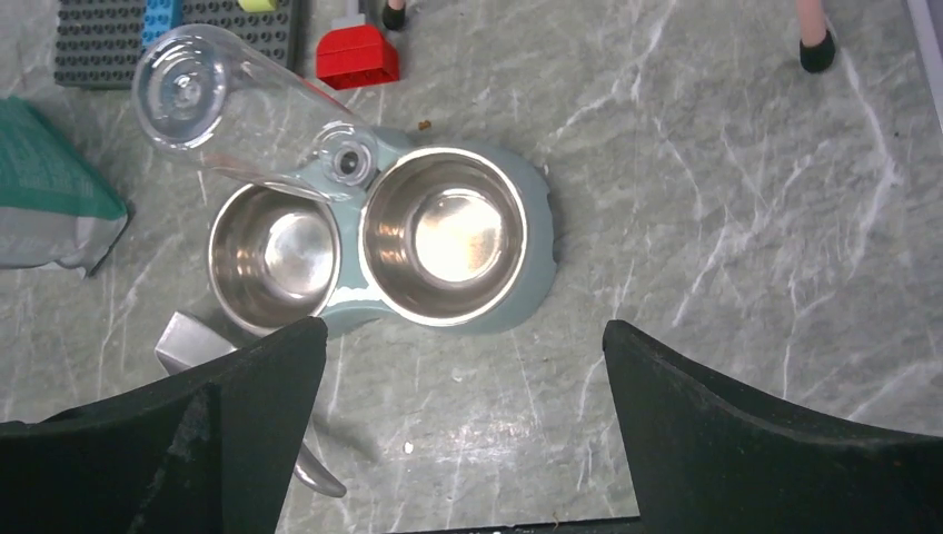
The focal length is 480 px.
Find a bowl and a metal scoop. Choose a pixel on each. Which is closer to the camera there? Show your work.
Bowl: at (443, 223), depth ≈ 39.3 cm
Metal scoop: at (191, 345), depth ≈ 45.7 cm
Depths: 39.3 < 45.7
Answer: bowl
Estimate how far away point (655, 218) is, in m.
0.371
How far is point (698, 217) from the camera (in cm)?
36.3
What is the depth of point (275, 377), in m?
0.113
